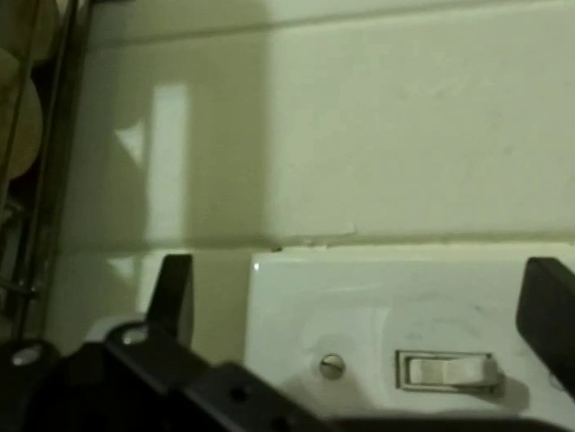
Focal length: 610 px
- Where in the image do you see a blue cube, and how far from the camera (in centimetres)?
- I don't see the blue cube anywhere in the frame.
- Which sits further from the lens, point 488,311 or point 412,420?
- point 488,311
